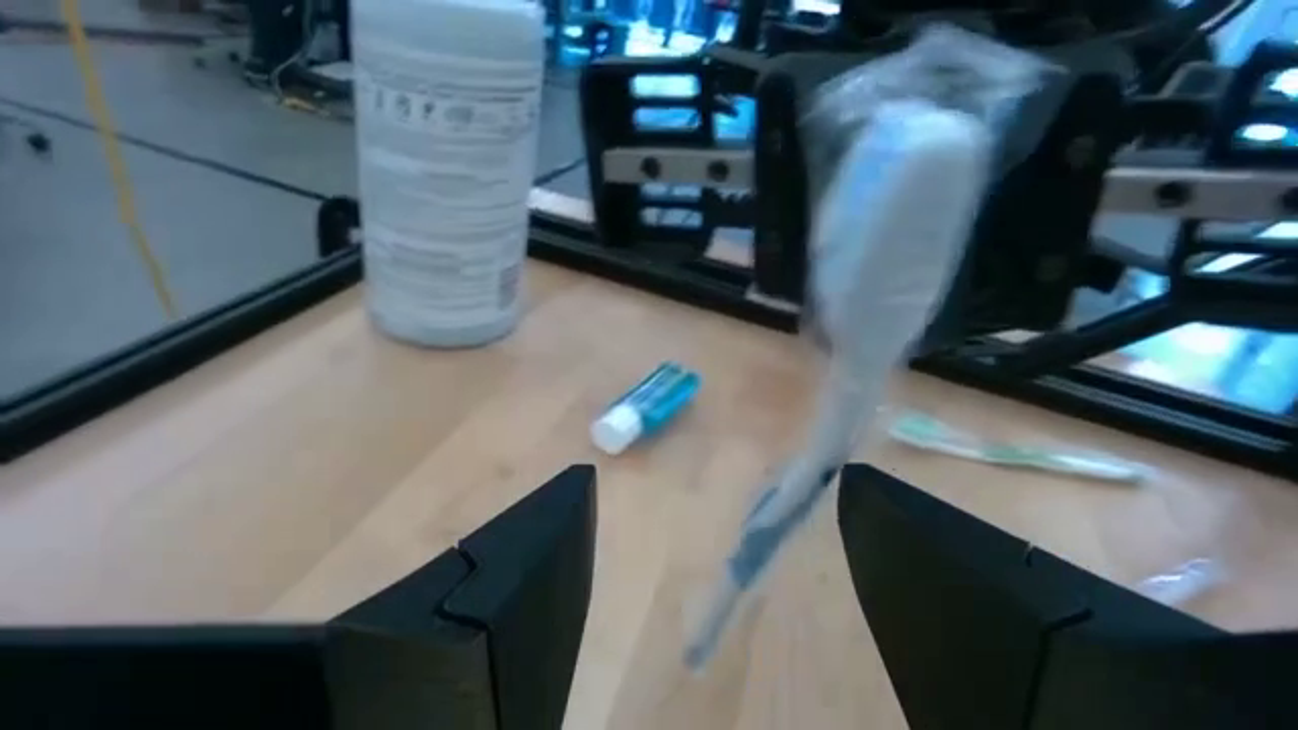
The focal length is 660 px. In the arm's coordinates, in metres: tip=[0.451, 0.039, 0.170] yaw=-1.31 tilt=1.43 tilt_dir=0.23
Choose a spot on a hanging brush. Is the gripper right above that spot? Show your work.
Hanging brush: pixel (852, 347)
Spot straight below the gripper: below the image
Gap right in the image: about 0.013 m
Gap up in the image: about -0.001 m
Image right, in the arm's axes = (cos(yaw), sin(yaw)) = (cos(-1.31), sin(-1.31)) = (0.258, -0.966)
Image up, in the arm's axes = (-sin(yaw), cos(yaw)) = (0.966, 0.258)
Move = gap right * image right + gap up * image up = 0.013 * (0.258, -0.966) + (-0.001) * (0.966, 0.258) = (0.002, -0.013) m
Goal = tip + move = (0.451, 0.039) + (0.002, -0.013) = (0.453, 0.026) m
Length of the move = sqrt(0.002^2 + (-0.013)^2) = 0.013 m
Lined up (within 0.02 m)? 0.013 < 0.02, so yes
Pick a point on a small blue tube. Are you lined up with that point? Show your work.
Small blue tube: pixel (647, 402)
Spot straight below the gripper: below the image
Gap right in the image: about 0.009 m
Gap up in the image: about 0.251 m
Image right, in the arm's axes = (cos(yaw), sin(yaw)) = (cos(-1.31), sin(-1.31)) = (0.258, -0.966)
Image up, in the arm's axes = (-sin(yaw), cos(yaw)) = (0.966, 0.258)
Move = gap right * image right + gap up * image up = 0.009 * (0.258, -0.966) + 0.251 * (0.966, 0.258) = (0.245, 0.056) m
Goal = tip + move = (0.451, 0.039) + (0.245, 0.056) = (0.696, 0.095) m
Length of the move = sqrt(0.245^2 + 0.056^2) = 0.251 m
Lined up (within 0.02 m)? 0.251 >= 0.02, so no
